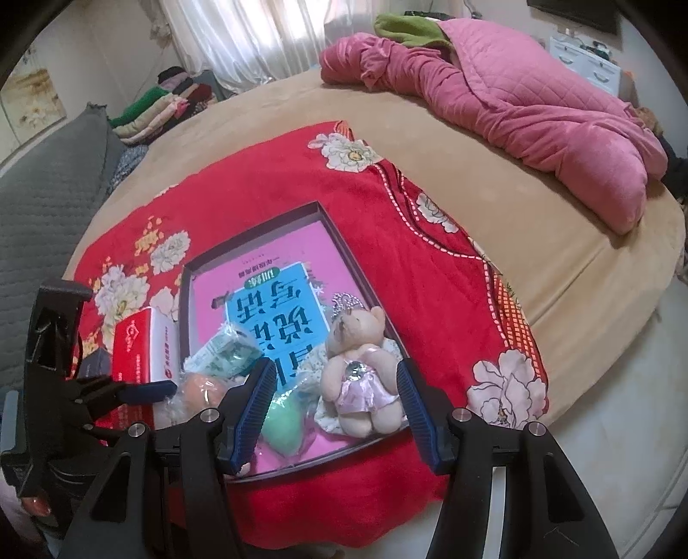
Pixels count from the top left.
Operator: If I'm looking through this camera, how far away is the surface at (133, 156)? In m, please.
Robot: 1.065
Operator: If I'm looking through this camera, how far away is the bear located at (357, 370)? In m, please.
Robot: 0.193
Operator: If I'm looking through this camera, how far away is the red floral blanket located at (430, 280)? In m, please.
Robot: 0.277
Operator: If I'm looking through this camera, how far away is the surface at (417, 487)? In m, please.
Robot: 0.180
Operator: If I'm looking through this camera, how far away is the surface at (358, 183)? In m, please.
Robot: 0.380
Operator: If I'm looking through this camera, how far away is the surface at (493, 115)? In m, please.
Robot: 0.363
